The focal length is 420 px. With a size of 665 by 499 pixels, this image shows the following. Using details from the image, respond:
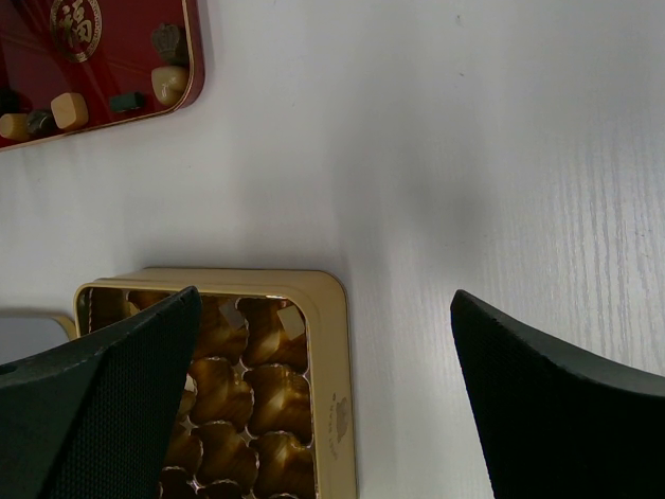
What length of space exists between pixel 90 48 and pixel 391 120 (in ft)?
0.79

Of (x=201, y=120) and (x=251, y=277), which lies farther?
(x=201, y=120)

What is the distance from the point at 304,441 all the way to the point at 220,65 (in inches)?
9.55

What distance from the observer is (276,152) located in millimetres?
269

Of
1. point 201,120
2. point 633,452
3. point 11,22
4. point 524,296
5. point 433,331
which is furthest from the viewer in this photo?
point 11,22

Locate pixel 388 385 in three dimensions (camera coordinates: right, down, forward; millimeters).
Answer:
(36, 87, 267)

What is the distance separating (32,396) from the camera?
66 millimetres

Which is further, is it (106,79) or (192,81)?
(106,79)

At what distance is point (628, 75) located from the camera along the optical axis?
0.20m

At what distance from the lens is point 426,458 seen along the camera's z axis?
0.27 metres

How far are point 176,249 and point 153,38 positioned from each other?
0.477 ft

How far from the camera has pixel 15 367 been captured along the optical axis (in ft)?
0.26

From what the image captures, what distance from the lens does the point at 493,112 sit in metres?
0.22

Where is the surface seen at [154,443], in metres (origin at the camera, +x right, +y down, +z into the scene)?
(-0.048, 0.052, 0.111)

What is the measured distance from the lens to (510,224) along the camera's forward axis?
22.5 cm

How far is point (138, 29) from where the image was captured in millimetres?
292

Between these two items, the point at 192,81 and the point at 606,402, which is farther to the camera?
the point at 192,81

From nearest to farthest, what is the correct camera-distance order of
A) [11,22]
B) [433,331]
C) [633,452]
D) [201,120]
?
[633,452], [433,331], [201,120], [11,22]

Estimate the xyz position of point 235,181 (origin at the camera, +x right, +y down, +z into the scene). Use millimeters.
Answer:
(-67, -46, 284)

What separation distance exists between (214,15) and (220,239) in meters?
0.15

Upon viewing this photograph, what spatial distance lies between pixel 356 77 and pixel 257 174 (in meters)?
0.09

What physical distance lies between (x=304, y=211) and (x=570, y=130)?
156mm

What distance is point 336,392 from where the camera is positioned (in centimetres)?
25.0
